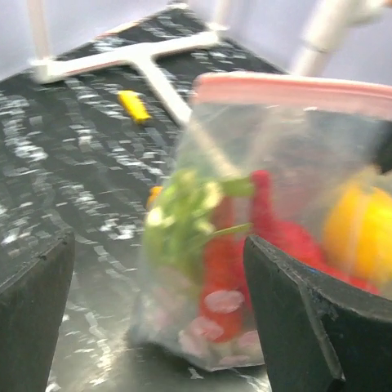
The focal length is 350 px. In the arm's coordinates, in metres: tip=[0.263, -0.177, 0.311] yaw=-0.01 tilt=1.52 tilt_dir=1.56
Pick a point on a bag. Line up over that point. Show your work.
Bag: pixel (312, 162)
Spot straight below the gripper: (124, 376)
Error right in the image ≈ 0.079 m
Error up in the image ≈ 0.048 m
Image right, in the arm's axes = (cos(yaw), sin(yaw)) = (cos(-0.01), sin(-0.01)) = (1.000, -0.010)
Image up, in the arm's axes = (-sin(yaw), cos(yaw)) = (0.010, 1.000)
Move = error right · image right + error up · image up = 0.079 · (1.000, -0.010) + 0.048 · (0.010, 1.000) = (0.079, 0.047) m
Target = tip + move = (0.263, -0.177) + (0.079, 0.047) = (0.342, -0.130) m
Length of the move = √(0.079² + 0.047²) = 0.092 m
Lined up already (within 0.02 m)? 0.092 ≥ 0.02, so no
